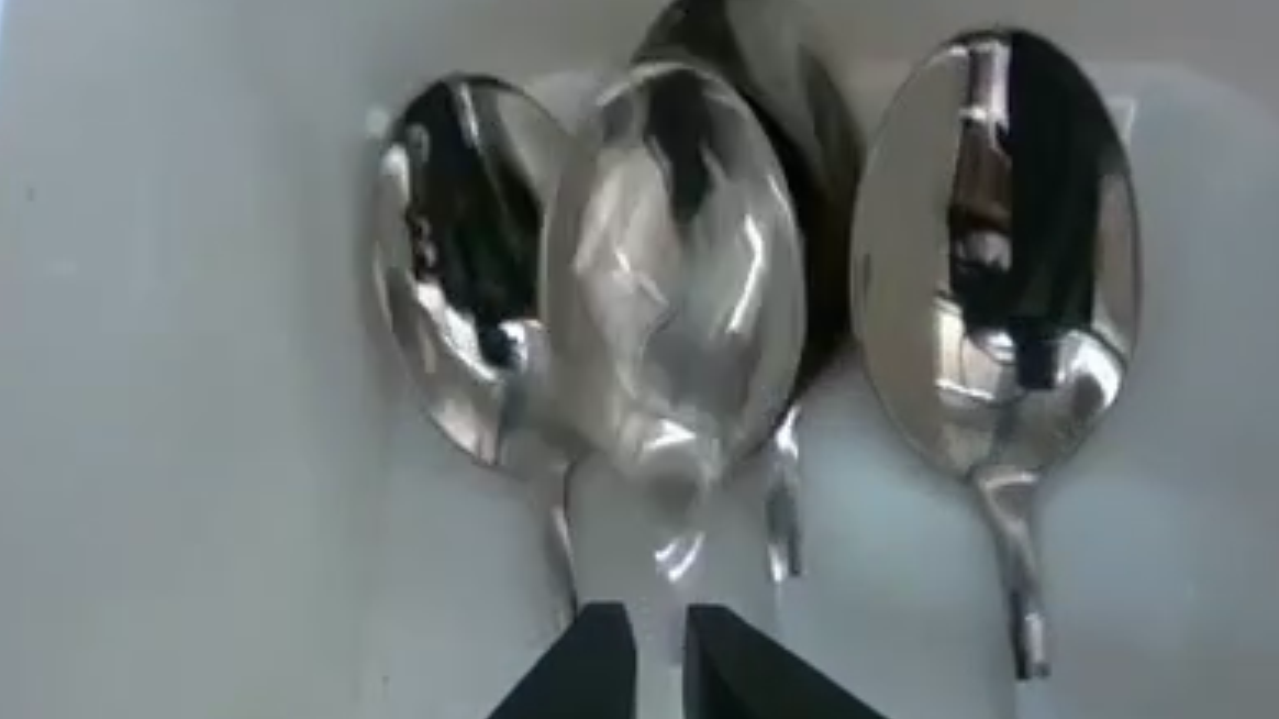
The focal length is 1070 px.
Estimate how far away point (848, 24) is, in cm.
14.7
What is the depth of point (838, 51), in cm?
14.8
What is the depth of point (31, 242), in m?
0.102
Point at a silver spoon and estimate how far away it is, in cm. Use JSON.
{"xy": [670, 232], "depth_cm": 12.8}
